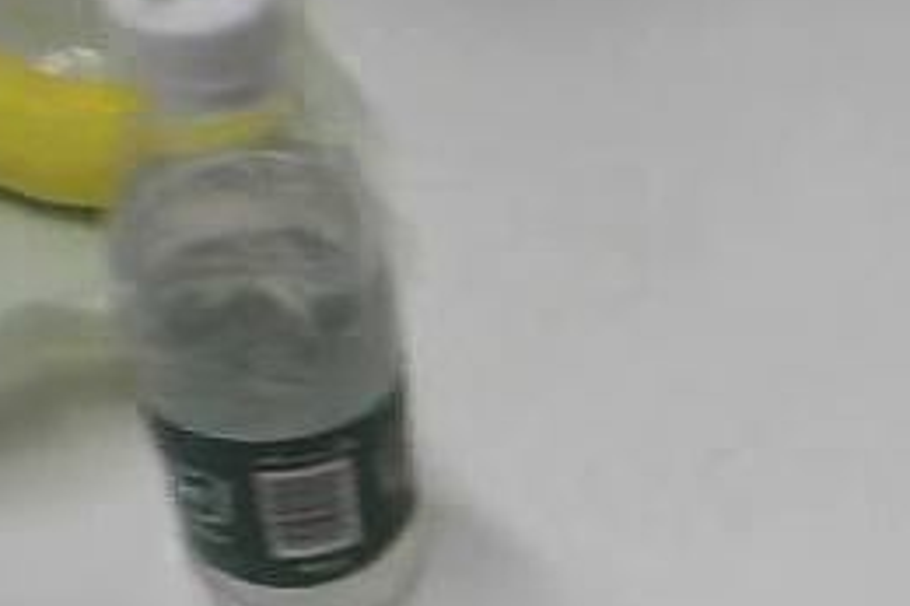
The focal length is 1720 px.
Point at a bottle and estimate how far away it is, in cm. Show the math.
Pixel: (246, 229)
Edge pixels: (117, 304), (387, 265)
Size in the image = √((387 - 117)² + (304 - 265)²) = 273 px
Physical size ≈ 5.5 cm
Depth = focal length × physical size / size in the image = 1720 × 5.5 / 273 = 34.7 cm
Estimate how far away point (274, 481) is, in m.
0.37
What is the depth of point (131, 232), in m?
0.34
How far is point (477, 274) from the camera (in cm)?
50.5
